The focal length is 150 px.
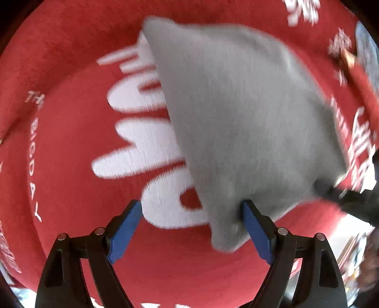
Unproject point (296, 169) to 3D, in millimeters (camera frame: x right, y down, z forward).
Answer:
(111, 9, 126)

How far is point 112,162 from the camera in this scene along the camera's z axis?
14.4 cm

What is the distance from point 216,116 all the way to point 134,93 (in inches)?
4.29

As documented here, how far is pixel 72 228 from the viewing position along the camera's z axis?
0.127m

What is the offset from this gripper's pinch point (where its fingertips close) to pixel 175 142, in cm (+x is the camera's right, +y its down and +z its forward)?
(-1.5, -5.4, 2.1)

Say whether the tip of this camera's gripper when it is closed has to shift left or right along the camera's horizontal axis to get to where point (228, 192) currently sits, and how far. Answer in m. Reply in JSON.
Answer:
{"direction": "right", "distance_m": 0.032}

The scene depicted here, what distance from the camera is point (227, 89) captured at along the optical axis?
124 millimetres

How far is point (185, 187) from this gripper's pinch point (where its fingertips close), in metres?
0.016

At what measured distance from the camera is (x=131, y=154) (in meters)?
0.147

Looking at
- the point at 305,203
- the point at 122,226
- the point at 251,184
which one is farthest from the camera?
the point at 305,203

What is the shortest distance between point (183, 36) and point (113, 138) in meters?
0.148

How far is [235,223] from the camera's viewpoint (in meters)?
0.116

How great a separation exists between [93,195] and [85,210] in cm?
2.3

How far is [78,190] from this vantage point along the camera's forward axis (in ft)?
0.444

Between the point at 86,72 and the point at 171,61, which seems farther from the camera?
the point at 86,72

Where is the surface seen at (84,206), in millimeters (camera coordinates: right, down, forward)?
(-123, 53, 133)

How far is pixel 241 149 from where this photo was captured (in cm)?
12.1

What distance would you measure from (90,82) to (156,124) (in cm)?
14.1

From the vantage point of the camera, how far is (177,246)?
0.132 meters

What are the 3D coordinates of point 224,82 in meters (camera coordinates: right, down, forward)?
(0.033, -0.076, 0.124)

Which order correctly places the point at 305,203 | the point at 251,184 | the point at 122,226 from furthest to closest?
1. the point at 305,203
2. the point at 251,184
3. the point at 122,226

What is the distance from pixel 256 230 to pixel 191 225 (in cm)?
7.2

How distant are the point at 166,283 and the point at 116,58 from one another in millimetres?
321

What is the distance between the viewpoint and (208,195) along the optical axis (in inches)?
4.76

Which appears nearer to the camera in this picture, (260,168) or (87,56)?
(260,168)

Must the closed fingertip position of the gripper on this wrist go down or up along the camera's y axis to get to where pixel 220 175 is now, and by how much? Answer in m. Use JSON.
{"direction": "up", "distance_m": 0.023}

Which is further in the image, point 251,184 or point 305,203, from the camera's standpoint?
point 305,203
